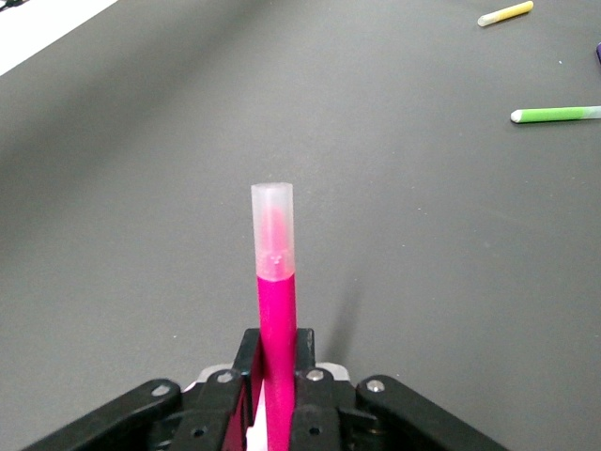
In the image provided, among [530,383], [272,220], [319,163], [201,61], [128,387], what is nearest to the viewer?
[272,220]

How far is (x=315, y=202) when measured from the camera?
1.190 ft

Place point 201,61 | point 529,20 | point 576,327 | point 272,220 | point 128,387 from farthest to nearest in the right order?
point 529,20 → point 201,61 → point 576,327 → point 128,387 → point 272,220

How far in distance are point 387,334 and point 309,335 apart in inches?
6.17

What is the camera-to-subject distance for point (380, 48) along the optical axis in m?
0.54

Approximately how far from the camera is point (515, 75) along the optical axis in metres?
0.53

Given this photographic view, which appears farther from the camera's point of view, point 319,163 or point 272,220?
point 319,163

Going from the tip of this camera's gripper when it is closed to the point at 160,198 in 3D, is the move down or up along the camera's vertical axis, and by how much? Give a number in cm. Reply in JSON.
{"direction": "up", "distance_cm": 9.2}

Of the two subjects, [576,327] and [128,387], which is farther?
[576,327]

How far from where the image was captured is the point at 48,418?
9.47 inches

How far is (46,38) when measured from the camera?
48.7cm

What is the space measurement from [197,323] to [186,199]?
0.416 feet

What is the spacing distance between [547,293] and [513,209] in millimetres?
95

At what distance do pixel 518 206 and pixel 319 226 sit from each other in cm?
21.5

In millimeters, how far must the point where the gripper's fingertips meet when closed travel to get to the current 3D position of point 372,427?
66

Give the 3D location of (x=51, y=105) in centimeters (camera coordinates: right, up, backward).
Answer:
(-28.9, 14.2, -41.3)

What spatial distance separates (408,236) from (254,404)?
0.25m

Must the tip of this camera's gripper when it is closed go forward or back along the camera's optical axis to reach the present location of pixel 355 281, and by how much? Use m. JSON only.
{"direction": "forward", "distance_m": 0.152}

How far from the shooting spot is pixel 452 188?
0.39m

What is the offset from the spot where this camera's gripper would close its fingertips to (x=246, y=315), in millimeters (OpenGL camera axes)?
(-35, -6, -127)

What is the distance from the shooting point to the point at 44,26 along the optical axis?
0.50m

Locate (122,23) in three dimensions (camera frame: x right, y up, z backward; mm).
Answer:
(-262, 299, -523)

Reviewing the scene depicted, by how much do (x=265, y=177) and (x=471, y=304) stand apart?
0.23 metres

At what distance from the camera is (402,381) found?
27.2 centimetres

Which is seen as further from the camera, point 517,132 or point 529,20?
point 529,20

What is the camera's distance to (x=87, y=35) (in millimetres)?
499

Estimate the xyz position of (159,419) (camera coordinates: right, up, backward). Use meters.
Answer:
(-0.042, -0.055, -0.105)
